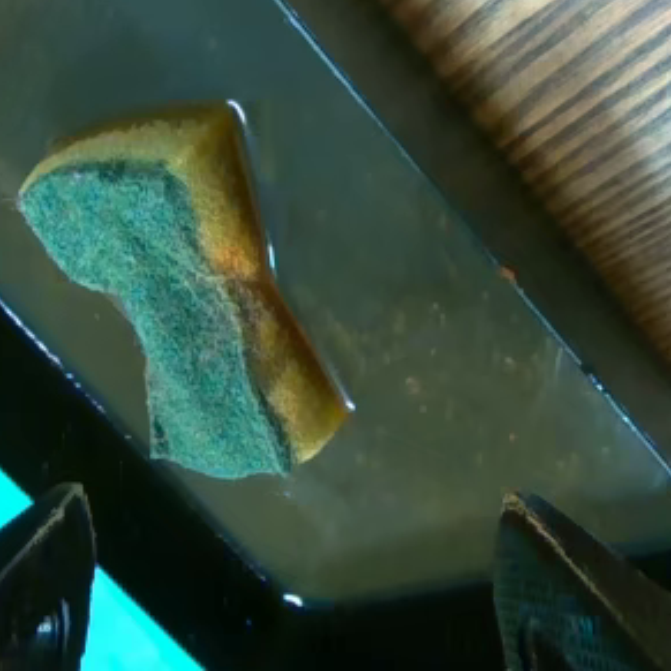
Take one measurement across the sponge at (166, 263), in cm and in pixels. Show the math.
Real size ~ 9.5 cm
Edges: (114, 128), (247, 474)
Apparent size = sqrt((247 - 114)**2 + (474 - 128)**2) = 371 px
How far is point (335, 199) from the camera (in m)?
0.175
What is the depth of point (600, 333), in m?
0.136
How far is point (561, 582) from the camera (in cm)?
7.2
